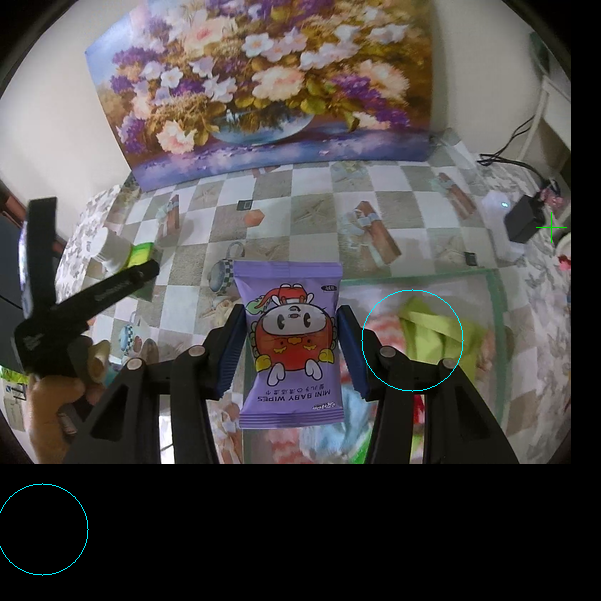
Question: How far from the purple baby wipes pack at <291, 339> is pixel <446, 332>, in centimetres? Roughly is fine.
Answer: About 17 cm, straight-line.

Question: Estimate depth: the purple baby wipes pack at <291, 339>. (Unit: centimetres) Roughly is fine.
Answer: It's 10 cm away.

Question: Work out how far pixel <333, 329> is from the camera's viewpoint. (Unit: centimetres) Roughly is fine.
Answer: Depth: 11 cm.

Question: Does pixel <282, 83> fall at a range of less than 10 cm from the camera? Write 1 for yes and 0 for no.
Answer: 0

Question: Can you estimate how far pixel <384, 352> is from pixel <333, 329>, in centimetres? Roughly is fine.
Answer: Approximately 4 cm.

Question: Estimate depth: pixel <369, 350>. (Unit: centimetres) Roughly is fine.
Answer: Maybe 8 cm.

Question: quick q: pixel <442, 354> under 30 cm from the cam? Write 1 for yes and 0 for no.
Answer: 1

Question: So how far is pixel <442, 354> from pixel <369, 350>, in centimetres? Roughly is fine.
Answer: Somewhere around 16 cm.

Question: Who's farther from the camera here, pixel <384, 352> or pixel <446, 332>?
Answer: I think pixel <446, 332>.

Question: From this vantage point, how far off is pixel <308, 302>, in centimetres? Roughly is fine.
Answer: Around 11 cm.

